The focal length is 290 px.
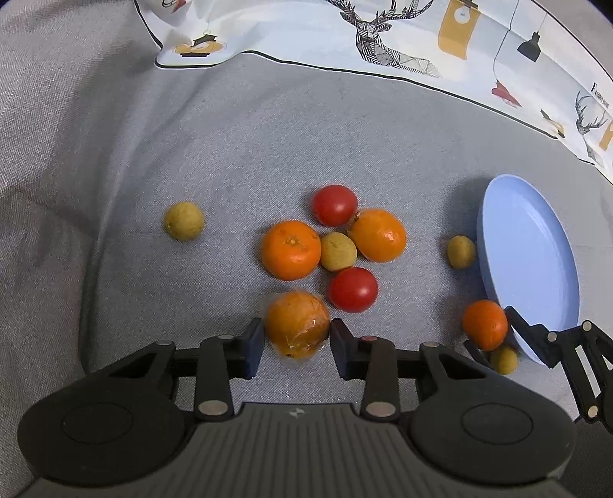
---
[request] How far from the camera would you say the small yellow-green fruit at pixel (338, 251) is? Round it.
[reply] Around 19 centimetres.
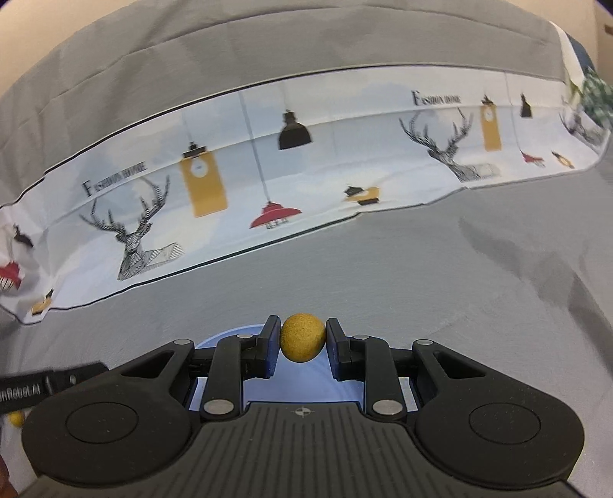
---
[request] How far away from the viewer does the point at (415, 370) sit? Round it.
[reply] It's about 9 centimetres away.
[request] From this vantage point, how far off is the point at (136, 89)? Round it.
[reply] Looks like 35 centimetres.
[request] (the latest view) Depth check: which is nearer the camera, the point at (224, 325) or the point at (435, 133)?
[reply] The point at (224, 325).
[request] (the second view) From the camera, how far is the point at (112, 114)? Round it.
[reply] Estimated at 36 centimetres.
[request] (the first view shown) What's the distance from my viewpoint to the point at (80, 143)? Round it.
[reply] About 13 centimetres from the camera.
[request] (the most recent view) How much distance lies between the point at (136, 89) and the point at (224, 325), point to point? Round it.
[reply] Straight line: 40 centimetres.
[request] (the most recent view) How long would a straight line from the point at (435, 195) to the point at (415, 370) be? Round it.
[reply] The distance is about 41 centimetres.
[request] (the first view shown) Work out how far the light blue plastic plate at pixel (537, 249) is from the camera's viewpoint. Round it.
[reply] 24 centimetres from the camera.
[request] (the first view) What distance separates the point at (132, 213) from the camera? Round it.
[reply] Roughly 19 centimetres.
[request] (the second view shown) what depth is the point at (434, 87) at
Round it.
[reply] Roughly 45 centimetres from the viewpoint.
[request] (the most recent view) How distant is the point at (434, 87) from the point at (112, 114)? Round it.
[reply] Straight line: 59 centimetres.
